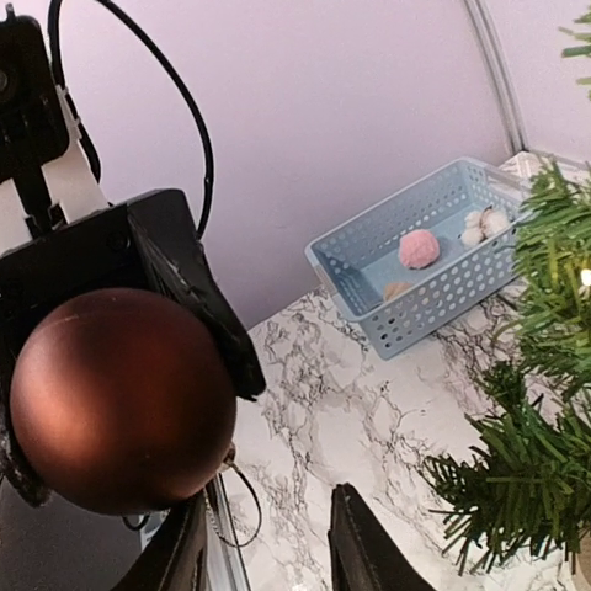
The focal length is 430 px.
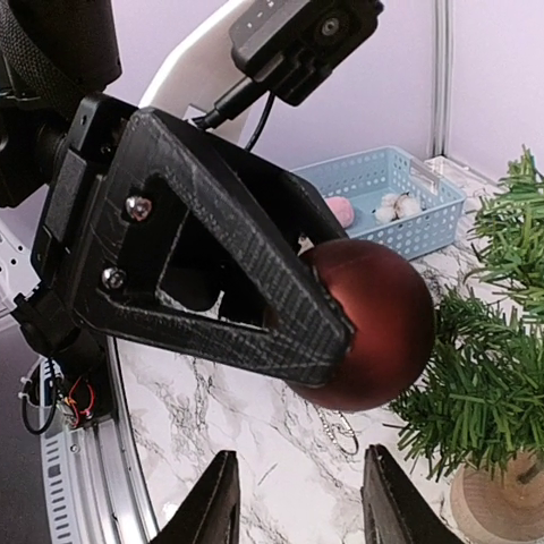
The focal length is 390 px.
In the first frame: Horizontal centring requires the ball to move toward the right.
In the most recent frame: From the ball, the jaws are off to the left as seen in the photo.
